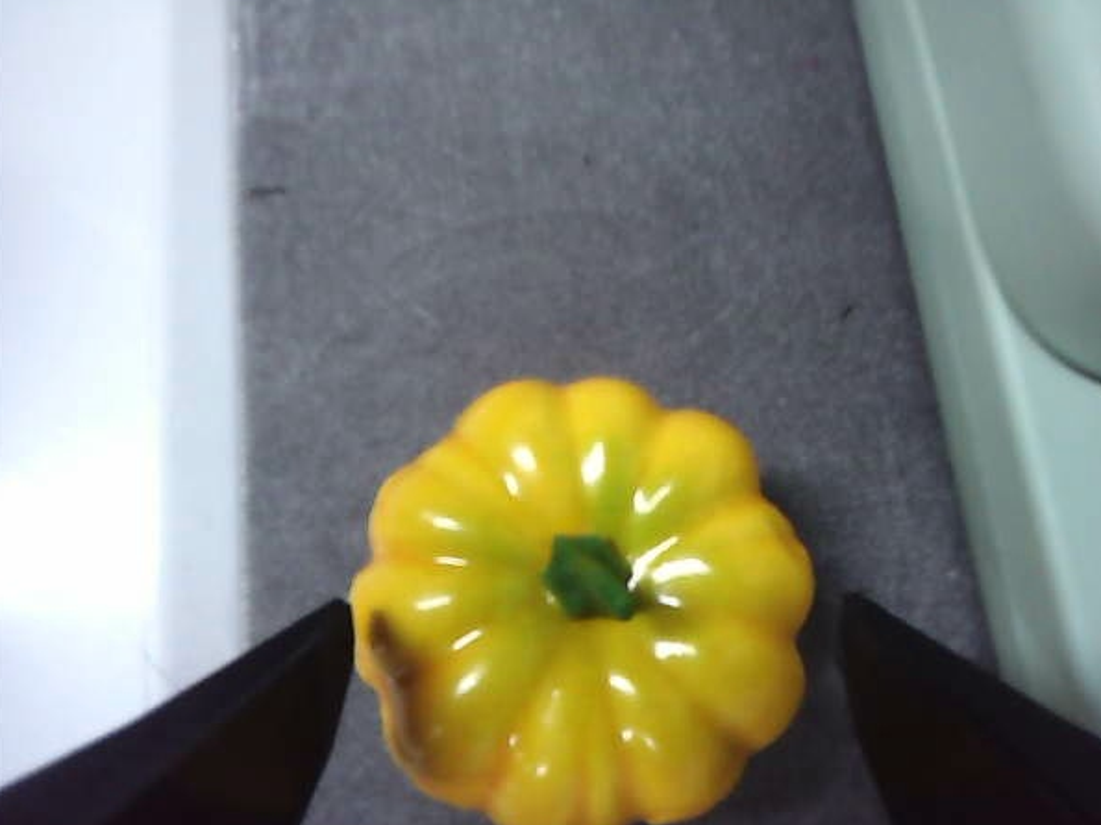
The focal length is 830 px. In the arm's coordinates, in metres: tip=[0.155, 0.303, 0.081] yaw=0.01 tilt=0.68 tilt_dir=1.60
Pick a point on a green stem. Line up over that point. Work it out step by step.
Green stem: at (587, 574)
Where the gripper would land: (602, 625)
Offset right in the picture ≈ -0.002 m
Offset up in the picture ≈ 0.007 m
Picture right, in the arm's axes = (cos(yaw), sin(yaw)) = (cos(0.01), sin(0.01)) = (1.000, 0.010)
Picture up, in the arm's axes = (-sin(yaw), cos(yaw)) = (-0.010, 1.000)
Move = offset right × picture right + offset up × picture up = -0.002 × (1.000, 0.010) + 0.007 × (-0.010, 1.000) = (-0.002, 0.007) m
New position = tip + move = (0.155, 0.303) + (-0.002, 0.007) = (0.153, 0.310) m
Length of the move = √((-0.002)² + 0.007²) = 0.007 m
Lined up before moving (within 0.02 m)? 0.007 < 0.02, so yes
